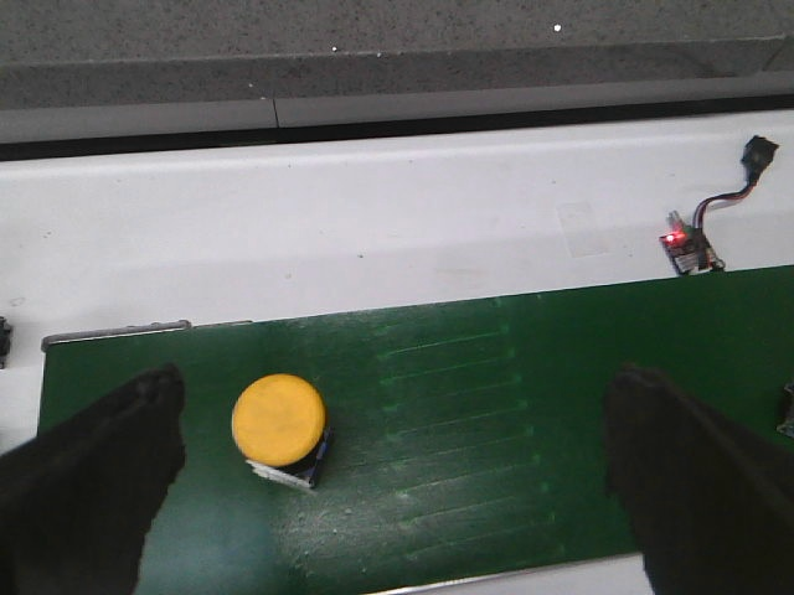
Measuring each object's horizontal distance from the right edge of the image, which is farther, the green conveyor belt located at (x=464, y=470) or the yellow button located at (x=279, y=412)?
the yellow button
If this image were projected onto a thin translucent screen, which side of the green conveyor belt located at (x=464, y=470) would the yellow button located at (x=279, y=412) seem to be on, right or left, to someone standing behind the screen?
right
